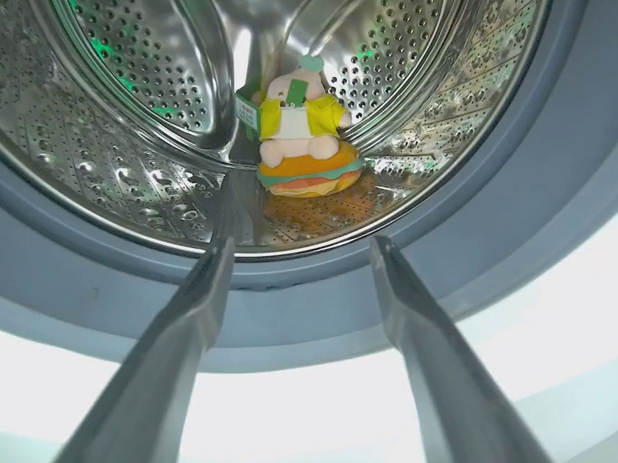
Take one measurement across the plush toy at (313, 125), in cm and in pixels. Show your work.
True span ≈ 12.2 cm
Endpoints: (260, 139), (350, 116)
Span in pixels = sqrt((350 - 260)^2 + (139 - 116)^2) = 93 px
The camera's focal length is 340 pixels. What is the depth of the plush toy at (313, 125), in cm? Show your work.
Depth = focal length * true span / span in pixels = 340 * 12.2 / 93 = 44.6 cm
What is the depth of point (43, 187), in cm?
22.7
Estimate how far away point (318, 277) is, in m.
0.233
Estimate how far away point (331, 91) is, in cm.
45.5
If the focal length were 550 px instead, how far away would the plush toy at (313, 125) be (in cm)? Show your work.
Depth = focal length * true span / span in pixels = 550 * 12.2 / 93 = 72.2 cm
